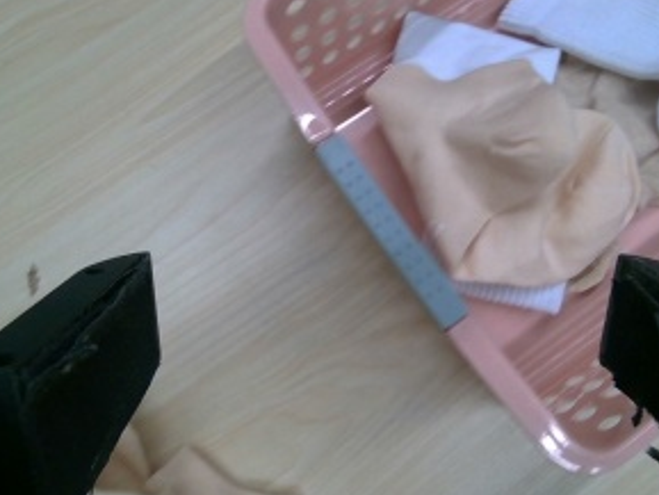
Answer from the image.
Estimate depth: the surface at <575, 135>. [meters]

around 0.201 meters

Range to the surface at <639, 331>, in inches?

around 3.2 inches

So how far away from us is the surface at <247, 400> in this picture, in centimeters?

around 24.4 centimeters

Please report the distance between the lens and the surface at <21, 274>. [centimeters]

around 25.8 centimeters

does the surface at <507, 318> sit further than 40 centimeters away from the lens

nope

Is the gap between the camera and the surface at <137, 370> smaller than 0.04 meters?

nope

